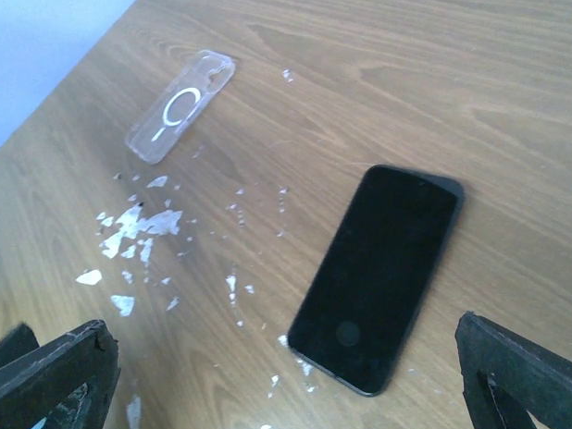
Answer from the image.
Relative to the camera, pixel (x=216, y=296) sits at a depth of 29.1 cm.
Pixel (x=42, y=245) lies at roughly 43.6 cm from the camera.
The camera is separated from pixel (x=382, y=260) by 23.6 cm.
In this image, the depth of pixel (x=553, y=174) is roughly 22.0 cm.
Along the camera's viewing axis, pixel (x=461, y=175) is 24.6 cm out.
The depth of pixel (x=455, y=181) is 23.5 cm.
